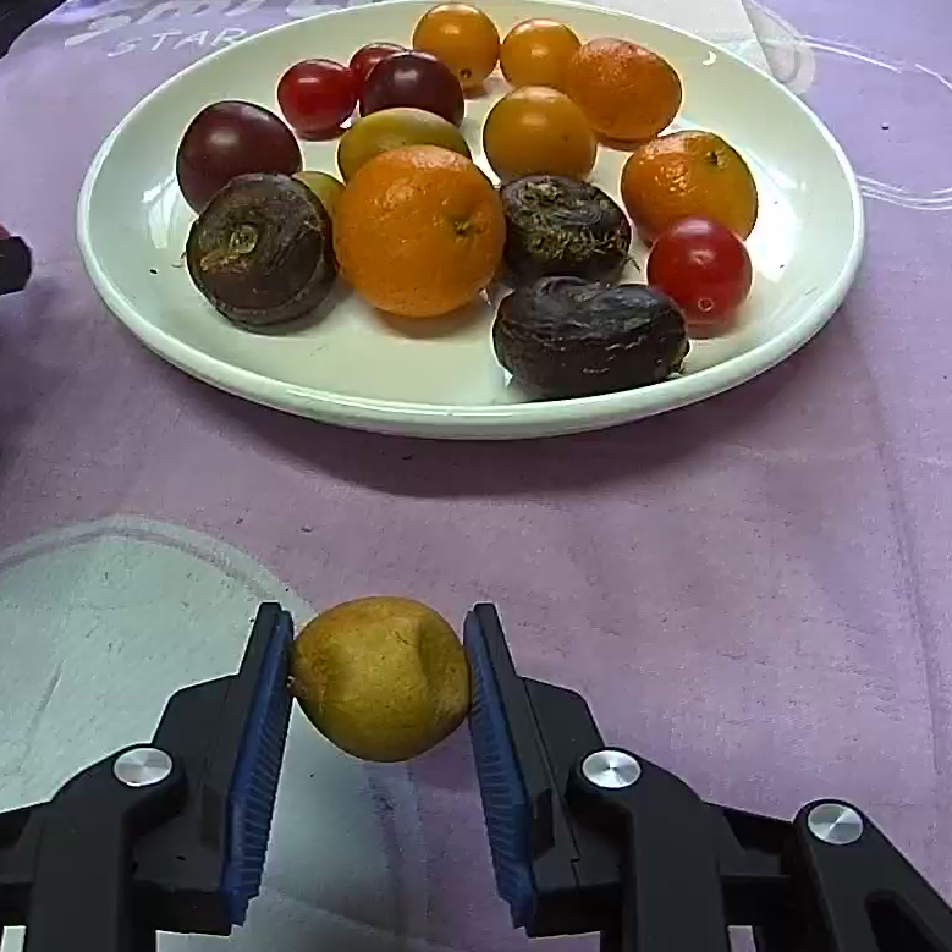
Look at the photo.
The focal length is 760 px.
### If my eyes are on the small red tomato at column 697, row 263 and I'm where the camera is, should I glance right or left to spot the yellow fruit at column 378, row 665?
left

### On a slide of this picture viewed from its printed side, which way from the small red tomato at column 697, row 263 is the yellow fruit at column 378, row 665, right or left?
left

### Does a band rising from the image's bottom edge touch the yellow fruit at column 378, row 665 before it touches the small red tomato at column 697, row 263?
yes

